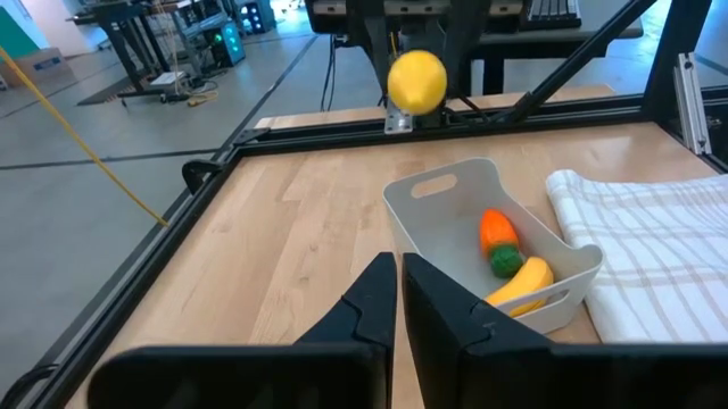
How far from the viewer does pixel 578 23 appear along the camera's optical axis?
817 mm

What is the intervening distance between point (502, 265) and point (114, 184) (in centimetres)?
298.2

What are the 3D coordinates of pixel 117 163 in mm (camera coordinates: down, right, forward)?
(-358, -1969, 2882)

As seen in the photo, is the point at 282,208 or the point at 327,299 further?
the point at 282,208

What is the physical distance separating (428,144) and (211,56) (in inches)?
189.20

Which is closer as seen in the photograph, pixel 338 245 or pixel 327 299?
pixel 327 299

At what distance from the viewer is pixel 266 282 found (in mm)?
436

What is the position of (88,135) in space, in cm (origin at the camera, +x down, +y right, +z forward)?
(-69.0, -265.0, 346.1)

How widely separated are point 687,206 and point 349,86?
331.4 cm

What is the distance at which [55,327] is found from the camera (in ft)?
5.245

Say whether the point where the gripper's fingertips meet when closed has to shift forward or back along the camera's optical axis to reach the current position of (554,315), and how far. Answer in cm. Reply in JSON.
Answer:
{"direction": "forward", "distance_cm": 20.1}

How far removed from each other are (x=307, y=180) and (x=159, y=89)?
4.187 m

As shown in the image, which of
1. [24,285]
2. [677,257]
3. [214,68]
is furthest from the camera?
[214,68]

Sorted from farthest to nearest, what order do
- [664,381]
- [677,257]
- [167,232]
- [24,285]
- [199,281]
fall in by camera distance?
[24,285] → [167,232] → [199,281] → [677,257] → [664,381]

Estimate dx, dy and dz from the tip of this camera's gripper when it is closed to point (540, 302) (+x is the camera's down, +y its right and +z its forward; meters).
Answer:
(0.060, 0.136, 0.197)

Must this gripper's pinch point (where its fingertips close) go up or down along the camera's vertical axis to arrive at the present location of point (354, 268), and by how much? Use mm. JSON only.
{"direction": "down", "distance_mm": 52}

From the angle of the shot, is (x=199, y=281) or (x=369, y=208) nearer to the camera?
(x=199, y=281)

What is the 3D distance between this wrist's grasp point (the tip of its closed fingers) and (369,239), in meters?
0.362

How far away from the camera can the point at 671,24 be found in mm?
523

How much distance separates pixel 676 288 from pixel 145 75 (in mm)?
5060

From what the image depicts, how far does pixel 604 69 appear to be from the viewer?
2638 mm

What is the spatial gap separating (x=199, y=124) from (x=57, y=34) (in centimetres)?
376.0

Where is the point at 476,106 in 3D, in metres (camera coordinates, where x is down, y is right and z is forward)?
(-0.187, 0.199, 0.671)

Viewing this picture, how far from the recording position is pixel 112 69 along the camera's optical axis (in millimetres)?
5093

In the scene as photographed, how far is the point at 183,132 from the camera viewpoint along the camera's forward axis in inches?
125.17

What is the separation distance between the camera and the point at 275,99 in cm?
349.9

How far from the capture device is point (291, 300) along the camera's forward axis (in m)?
0.410
